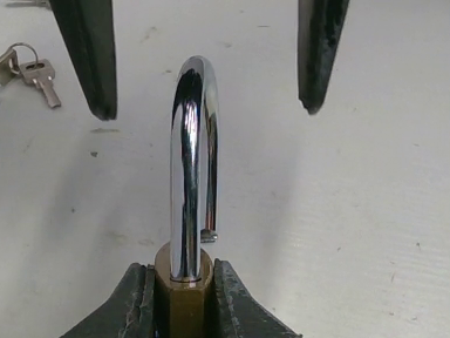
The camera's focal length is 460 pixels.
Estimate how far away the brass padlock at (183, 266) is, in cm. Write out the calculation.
True size ≈ 1.5 cm
Opposite edges: (155, 266), (212, 268)
Size in the image = √((212 - 155)² + (268 - 266)²) = 57 px
Distance = focal length · true size / size in the image = 460 · 1.5 / 57 = 12.1 cm
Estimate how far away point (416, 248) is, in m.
0.206
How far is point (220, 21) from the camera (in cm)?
29.6
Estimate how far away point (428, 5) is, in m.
0.301
